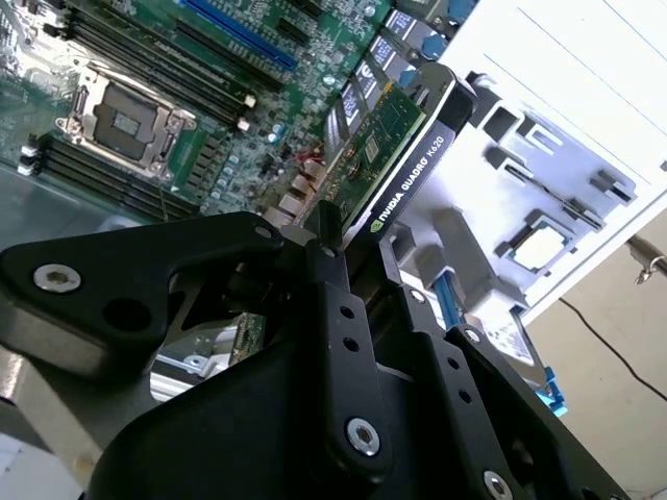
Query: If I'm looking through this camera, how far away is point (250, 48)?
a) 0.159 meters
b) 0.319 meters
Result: b
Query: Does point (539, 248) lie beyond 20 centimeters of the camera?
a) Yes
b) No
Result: a
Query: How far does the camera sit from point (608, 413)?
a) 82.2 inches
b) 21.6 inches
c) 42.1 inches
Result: a
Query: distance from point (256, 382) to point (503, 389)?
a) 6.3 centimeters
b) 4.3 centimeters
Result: a
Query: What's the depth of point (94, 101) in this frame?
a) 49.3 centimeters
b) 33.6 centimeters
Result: b
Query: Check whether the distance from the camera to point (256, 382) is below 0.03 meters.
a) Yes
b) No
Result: b
